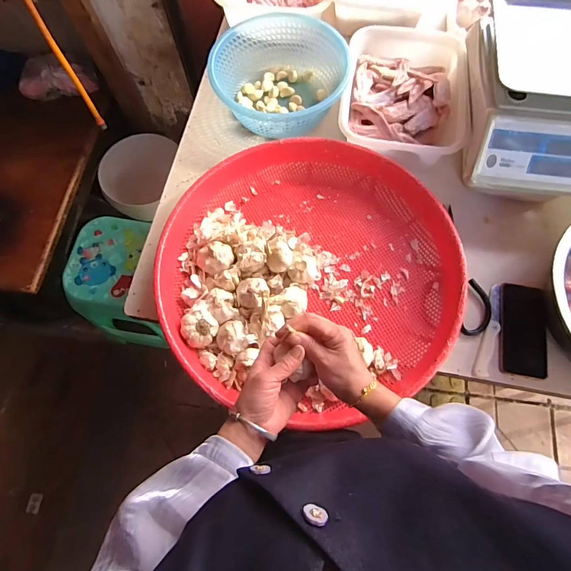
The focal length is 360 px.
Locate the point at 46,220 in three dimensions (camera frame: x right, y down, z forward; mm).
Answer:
(-668, -180, 1007)

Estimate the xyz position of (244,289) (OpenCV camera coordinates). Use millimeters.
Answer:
(-70, 8, 614)

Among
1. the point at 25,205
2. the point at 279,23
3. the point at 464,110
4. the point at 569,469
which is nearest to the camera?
the point at 464,110

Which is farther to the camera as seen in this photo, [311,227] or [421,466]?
[311,227]

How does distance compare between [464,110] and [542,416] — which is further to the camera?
[542,416]

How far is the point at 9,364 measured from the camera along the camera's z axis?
153.7 cm

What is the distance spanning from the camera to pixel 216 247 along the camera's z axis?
24.99 inches

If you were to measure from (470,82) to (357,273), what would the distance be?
397 millimetres

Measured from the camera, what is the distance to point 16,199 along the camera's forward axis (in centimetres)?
104.0

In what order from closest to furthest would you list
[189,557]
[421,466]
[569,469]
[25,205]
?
1. [189,557]
2. [421,466]
3. [25,205]
4. [569,469]

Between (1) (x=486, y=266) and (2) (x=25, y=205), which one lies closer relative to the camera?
(1) (x=486, y=266)

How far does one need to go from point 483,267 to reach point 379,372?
300mm

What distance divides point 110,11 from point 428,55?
81.3cm

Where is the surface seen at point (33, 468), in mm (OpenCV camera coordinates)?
(-1056, 767, 1510)

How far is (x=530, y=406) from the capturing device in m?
1.298

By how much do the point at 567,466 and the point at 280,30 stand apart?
154.3cm

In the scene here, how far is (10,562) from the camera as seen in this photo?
4.513 feet

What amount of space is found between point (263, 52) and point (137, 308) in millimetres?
614

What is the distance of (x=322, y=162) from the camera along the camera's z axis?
2.332 feet

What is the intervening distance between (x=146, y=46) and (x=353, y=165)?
74.9 cm

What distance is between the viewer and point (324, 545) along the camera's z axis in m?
0.229

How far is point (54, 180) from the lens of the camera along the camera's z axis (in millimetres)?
1057

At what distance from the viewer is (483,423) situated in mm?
402
